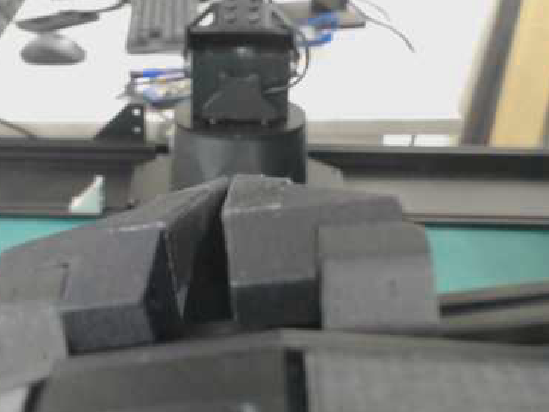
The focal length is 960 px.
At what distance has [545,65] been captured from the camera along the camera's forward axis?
2.163m

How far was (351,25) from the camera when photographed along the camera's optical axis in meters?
1.386

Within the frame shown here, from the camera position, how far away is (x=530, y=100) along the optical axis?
86.28 inches

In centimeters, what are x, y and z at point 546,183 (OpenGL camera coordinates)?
(27.3, 2.2, -97.7)

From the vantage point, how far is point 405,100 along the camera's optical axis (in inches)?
46.10

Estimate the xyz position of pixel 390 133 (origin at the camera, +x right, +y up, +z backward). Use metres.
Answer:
(0.134, 0.084, -1.121)

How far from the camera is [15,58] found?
107.7 centimetres

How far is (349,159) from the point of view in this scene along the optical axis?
94.1cm

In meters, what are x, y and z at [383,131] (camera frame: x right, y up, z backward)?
(0.125, 0.085, -1.115)

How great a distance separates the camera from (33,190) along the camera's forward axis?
77.9 centimetres

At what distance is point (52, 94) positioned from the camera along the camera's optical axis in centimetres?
101.8

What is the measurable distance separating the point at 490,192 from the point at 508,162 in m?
0.062

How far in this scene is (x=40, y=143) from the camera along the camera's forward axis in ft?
2.745
